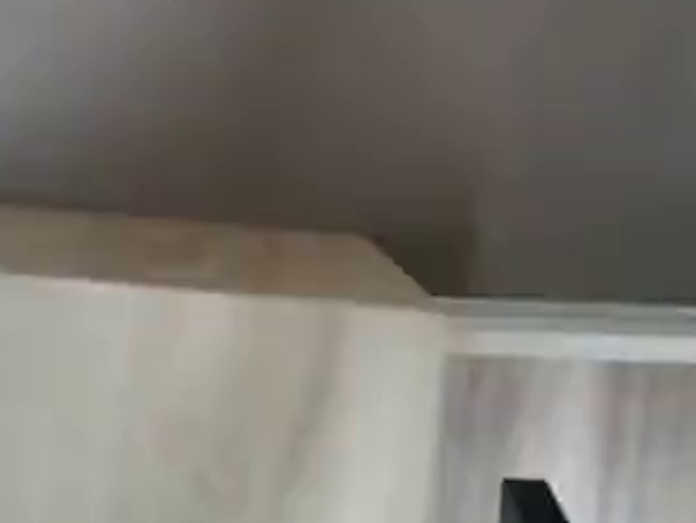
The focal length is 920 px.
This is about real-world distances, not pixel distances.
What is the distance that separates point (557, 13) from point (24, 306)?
327mm

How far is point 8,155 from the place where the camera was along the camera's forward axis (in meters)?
0.461

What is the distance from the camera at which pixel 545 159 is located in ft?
1.593

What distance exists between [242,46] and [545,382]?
0.237 metres

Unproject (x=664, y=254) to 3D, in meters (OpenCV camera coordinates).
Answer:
(0.166, -0.004, 0.497)

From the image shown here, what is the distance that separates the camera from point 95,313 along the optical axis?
26.6 cm

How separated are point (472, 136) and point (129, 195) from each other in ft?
0.593

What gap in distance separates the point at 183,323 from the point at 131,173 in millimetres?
217

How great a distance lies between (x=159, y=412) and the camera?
273 millimetres

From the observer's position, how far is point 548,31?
0.478 meters

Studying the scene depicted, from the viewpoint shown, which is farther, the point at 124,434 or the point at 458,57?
the point at 458,57

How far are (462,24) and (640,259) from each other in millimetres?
155

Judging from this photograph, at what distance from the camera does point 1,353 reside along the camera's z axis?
0.869 ft

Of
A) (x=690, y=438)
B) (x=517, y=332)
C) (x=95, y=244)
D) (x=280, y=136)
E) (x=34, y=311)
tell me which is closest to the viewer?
(x=34, y=311)

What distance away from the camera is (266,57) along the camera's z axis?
0.466 metres

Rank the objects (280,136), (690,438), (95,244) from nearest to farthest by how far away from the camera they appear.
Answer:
(95,244) → (280,136) → (690,438)

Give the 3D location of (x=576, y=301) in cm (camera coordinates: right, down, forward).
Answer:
(11.9, 2.1, 49.6)

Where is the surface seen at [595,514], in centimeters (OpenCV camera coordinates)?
(13.0, 13.4, 50.8)

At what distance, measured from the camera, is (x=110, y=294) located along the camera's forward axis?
26.6 centimetres

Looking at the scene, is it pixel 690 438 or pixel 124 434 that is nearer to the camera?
pixel 124 434

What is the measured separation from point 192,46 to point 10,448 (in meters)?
0.256

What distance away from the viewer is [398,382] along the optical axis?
0.929ft

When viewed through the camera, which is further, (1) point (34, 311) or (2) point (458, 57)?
(2) point (458, 57)
